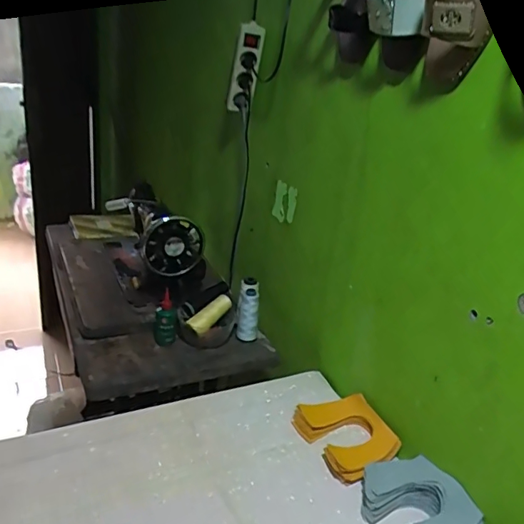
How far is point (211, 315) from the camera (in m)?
1.041
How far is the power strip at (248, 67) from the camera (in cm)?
103.3
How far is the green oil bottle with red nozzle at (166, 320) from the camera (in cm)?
102.9
